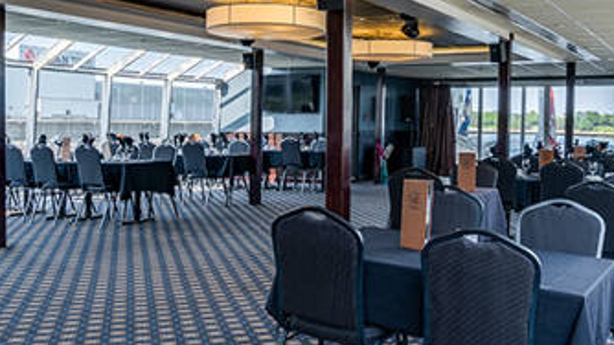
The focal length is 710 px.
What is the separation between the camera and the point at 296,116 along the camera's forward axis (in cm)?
1946

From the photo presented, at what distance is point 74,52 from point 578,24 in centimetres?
987

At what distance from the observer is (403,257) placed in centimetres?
359

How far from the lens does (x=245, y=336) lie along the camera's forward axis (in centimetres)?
503

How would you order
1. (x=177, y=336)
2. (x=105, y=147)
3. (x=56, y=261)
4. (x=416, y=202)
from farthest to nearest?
1. (x=105, y=147)
2. (x=56, y=261)
3. (x=177, y=336)
4. (x=416, y=202)

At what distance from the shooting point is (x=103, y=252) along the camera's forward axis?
27.0 ft

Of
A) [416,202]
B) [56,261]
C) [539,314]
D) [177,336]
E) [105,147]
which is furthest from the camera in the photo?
[105,147]

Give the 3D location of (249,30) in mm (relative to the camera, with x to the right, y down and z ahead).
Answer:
(-685, -1716, 8478)

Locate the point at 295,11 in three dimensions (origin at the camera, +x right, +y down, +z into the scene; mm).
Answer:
(-132, -1885, 8226)

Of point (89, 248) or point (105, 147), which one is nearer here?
point (89, 248)

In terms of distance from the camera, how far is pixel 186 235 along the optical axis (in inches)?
371

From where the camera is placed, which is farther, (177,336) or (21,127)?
(21,127)

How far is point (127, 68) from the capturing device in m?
16.3

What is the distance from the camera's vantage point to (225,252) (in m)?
8.22

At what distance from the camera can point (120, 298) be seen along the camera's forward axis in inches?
240

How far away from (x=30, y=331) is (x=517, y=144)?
19812 mm

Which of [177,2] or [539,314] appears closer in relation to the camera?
[539,314]

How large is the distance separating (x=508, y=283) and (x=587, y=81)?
64.5ft

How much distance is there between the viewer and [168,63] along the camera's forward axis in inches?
674

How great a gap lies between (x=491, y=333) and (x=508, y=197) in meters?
6.69

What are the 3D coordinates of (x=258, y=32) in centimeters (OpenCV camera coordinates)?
(-59, -173, 867)

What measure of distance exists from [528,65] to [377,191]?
18.1 ft

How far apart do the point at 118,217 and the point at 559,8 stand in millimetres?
7017
